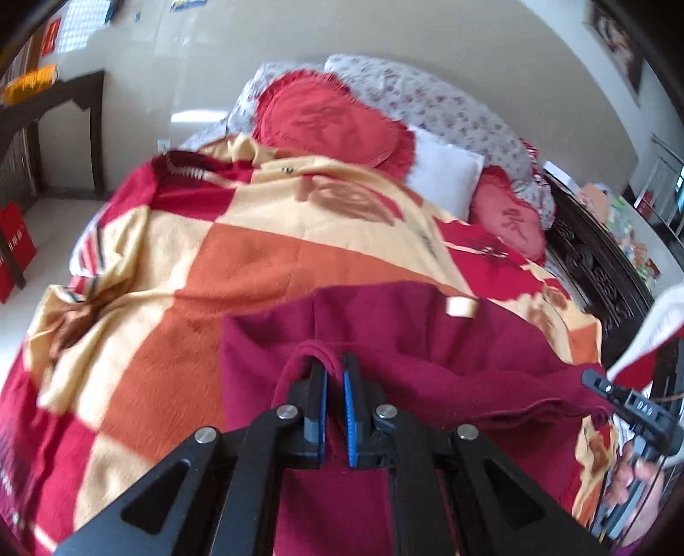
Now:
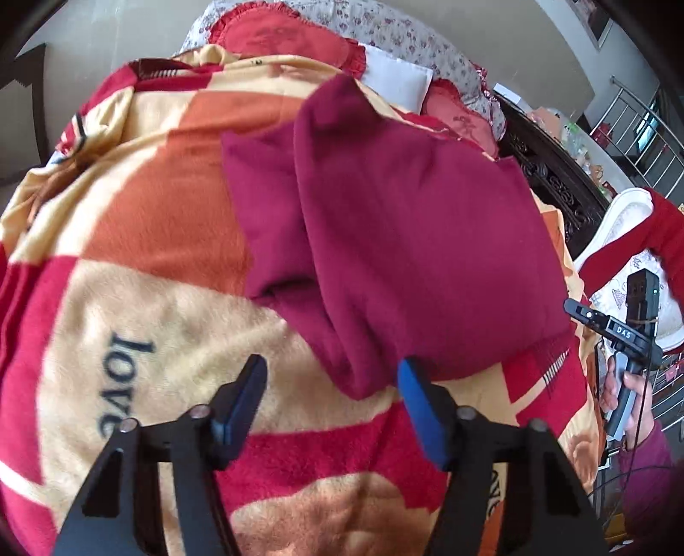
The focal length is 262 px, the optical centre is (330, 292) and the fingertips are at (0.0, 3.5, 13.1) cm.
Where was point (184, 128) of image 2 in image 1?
[189, 290]
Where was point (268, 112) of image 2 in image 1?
[278, 275]
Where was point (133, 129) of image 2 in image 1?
[145, 271]
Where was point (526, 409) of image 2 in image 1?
out of view
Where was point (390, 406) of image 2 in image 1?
out of view
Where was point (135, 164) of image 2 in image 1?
[143, 330]
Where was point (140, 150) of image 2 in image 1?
[149, 308]
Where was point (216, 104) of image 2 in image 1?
[228, 251]
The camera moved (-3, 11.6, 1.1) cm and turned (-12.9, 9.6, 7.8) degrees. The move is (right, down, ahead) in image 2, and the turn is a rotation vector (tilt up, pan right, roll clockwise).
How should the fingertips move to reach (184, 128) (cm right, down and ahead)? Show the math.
Same point in image 1: (189, 290)
Lens distortion: too large to triangulate
Depth ≈ 16.8 cm
Right of the camera ≈ -12.7 cm
Down from the camera ≈ -14.3 cm
Offset = (right, down, depth) - fingertips = (-12.7, -14.3, 16.8) - (0.0, 3.5, 13.1) = (-12.7, -17.8, 3.7) cm
Is that point where the fingertips would close? no
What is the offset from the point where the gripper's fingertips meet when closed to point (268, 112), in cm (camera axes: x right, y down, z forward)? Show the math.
Same point in image 1: (278, 275)
Lens distortion: too large to triangulate
Depth ≈ 20.3 cm
Right of the camera ≈ -5.9 cm
Down from the camera ≈ -17.3 cm
Offset = (right, down, depth) - fingertips = (-5.9, -17.3, 20.3) - (0.0, 3.5, 13.1) = (-5.9, -20.8, 7.2) cm
Is that point where the fingertips would close? no
